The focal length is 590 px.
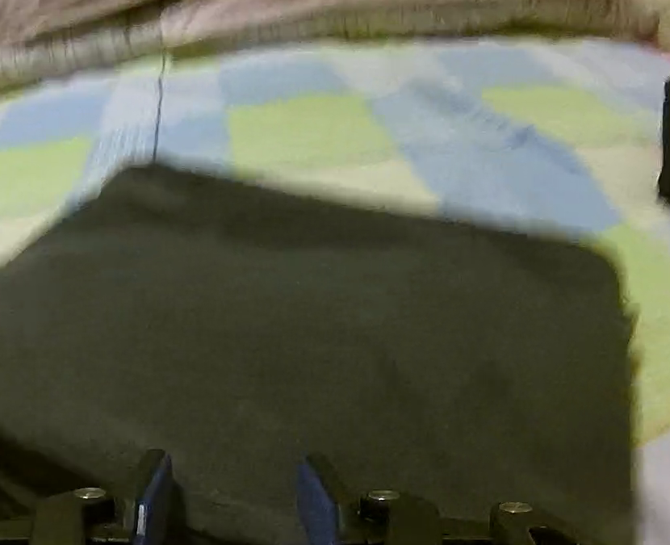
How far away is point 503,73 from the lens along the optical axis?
2.289 feet

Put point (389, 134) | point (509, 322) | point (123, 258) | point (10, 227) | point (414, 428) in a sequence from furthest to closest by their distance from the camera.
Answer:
point (389, 134)
point (10, 227)
point (123, 258)
point (509, 322)
point (414, 428)

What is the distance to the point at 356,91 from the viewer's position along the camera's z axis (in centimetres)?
63.7

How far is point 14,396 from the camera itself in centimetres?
19.0

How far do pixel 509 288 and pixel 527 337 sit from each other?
0.03m

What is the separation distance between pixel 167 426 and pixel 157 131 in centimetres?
47.5

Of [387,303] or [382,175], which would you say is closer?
[387,303]

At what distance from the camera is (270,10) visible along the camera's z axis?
31.91 inches

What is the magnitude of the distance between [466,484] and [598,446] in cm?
4.5

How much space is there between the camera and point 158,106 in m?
0.65

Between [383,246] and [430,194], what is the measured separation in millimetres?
156

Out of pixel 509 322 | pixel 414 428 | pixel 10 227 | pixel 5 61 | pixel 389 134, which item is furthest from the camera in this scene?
pixel 5 61

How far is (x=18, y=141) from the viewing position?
60.1cm

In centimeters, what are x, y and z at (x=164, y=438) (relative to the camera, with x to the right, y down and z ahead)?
(-4.7, 4.6, 15.9)

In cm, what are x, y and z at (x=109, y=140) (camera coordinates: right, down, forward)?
(-22.3, -13.7, 56.7)

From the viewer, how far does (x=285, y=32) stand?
0.83 m

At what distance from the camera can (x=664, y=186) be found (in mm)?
395

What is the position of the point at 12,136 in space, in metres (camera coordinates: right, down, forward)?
(-0.373, -0.170, 0.623)

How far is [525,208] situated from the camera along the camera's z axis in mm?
389

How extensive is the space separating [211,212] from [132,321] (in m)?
0.09

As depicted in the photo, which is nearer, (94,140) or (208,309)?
(208,309)

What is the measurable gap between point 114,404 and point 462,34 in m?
0.84

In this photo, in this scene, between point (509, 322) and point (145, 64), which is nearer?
point (509, 322)
